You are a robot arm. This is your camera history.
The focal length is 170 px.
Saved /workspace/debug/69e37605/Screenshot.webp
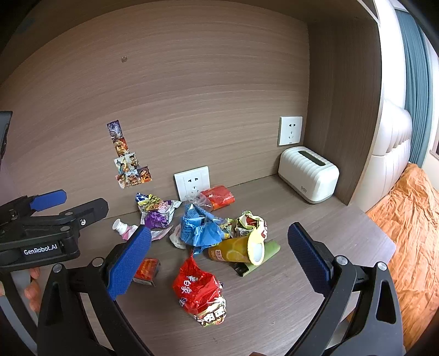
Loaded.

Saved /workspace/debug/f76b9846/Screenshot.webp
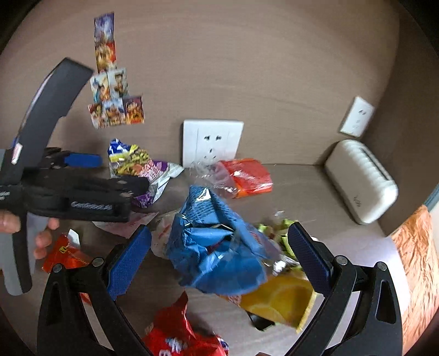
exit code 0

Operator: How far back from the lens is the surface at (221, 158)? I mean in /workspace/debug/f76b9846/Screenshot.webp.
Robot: about 0.273 metres
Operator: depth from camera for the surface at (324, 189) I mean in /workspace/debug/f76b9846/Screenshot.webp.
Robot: about 0.292 metres
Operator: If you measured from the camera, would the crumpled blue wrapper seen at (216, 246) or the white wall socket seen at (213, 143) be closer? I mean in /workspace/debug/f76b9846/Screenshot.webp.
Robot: the crumpled blue wrapper
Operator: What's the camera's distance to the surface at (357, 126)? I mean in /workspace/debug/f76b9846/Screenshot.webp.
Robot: about 0.262 metres
